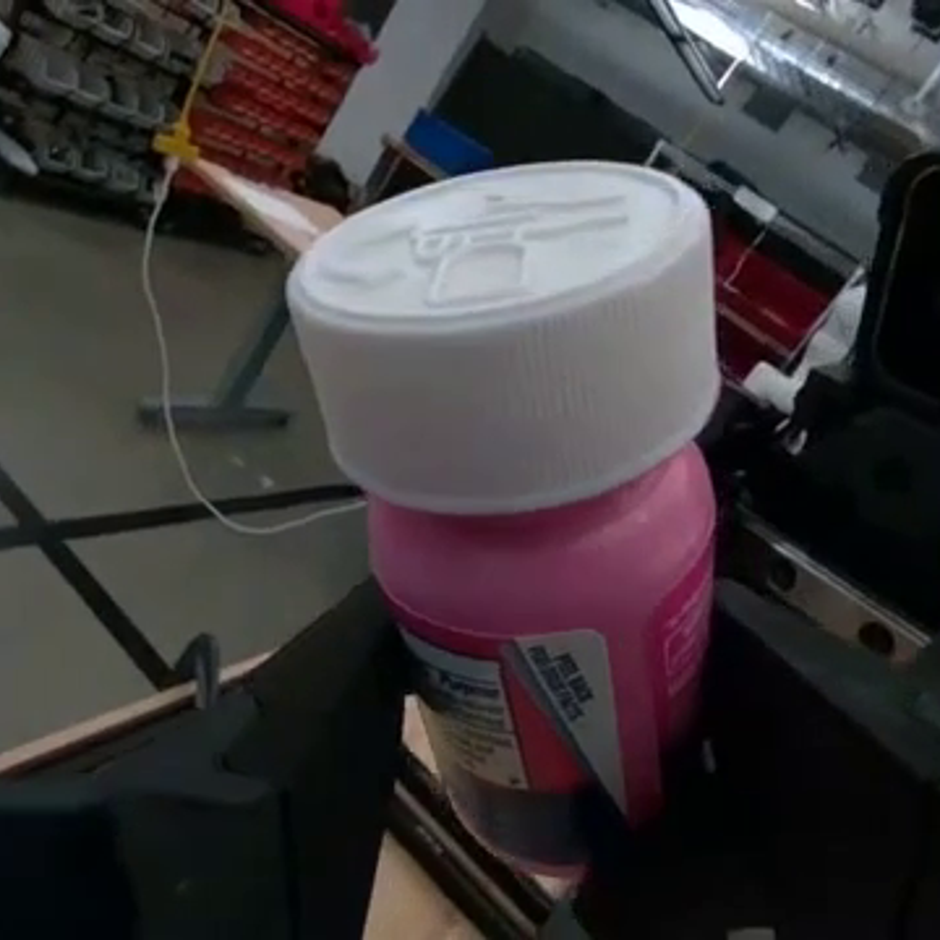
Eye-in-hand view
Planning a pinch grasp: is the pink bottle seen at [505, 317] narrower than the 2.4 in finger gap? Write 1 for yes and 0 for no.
1
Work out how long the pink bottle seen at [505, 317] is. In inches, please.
Roughly 2.9 in
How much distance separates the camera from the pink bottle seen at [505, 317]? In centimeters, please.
Roughly 6.5 cm
